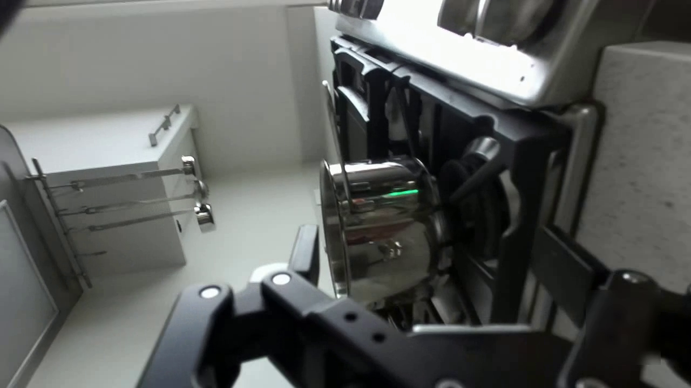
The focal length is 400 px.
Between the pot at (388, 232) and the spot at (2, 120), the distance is 175.0 cm.
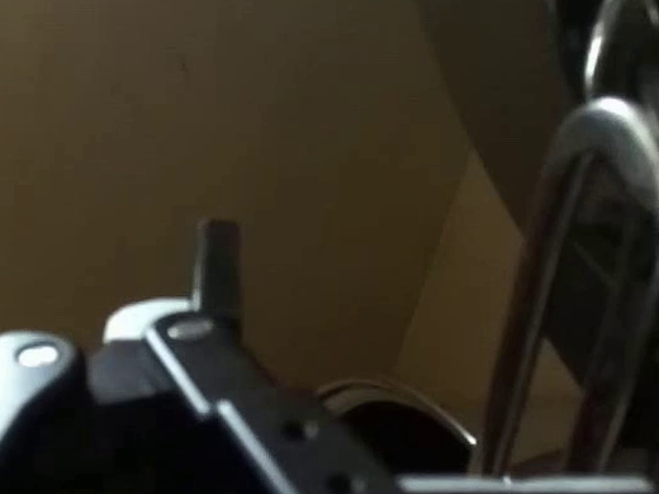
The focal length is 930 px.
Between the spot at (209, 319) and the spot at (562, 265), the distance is 6.3 cm.
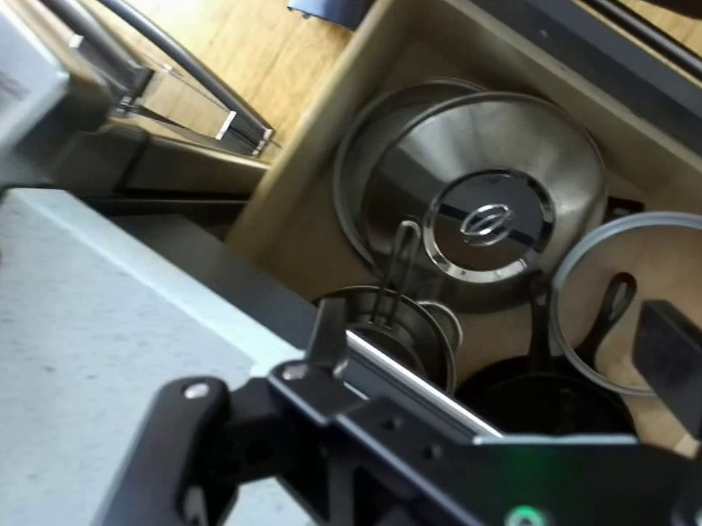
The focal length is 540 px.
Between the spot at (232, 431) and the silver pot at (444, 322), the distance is 61.0 cm.
